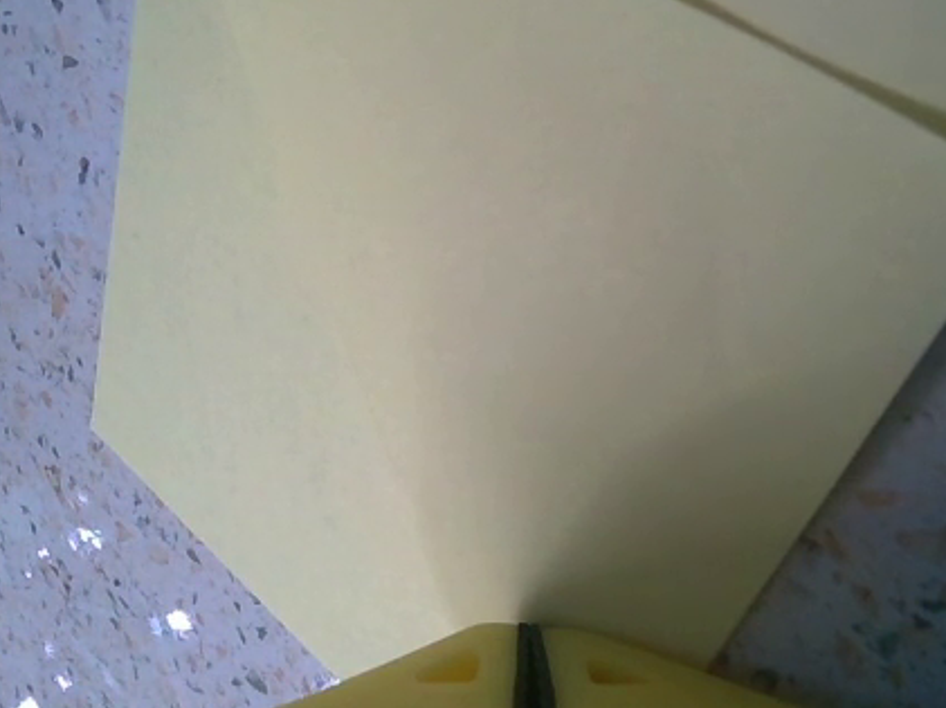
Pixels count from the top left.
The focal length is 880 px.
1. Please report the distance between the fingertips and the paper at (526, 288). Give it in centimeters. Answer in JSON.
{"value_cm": 4.1}
